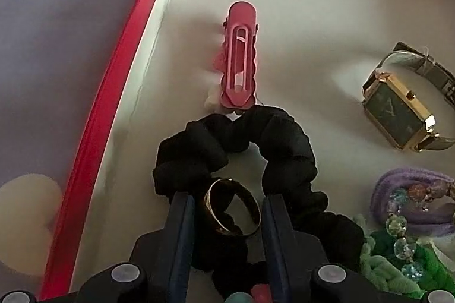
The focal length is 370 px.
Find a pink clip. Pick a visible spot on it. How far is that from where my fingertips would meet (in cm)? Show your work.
Where the fingertips would meet: at (227, 207), depth ~ 13.1 cm
Pink clip: at (236, 62), depth ~ 16.0 cm
Forward = object depth - fingertip depth = 16.0 - 13.1 = 2.9 cm
Right of the fingertips ~ 0.4 cm
Down from the fingertips ~ -5.6 cm
Straight-line distance = sqrt(forward**2 + right**2 + down**2) = sqrt(2.9**2 + 0.4**2 + (-5.6)**2) = 6.3 cm
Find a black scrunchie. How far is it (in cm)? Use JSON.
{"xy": [186, 161], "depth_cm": 12.6}
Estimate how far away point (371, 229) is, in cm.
12.9
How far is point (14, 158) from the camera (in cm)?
12.5
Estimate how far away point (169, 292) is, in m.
0.073
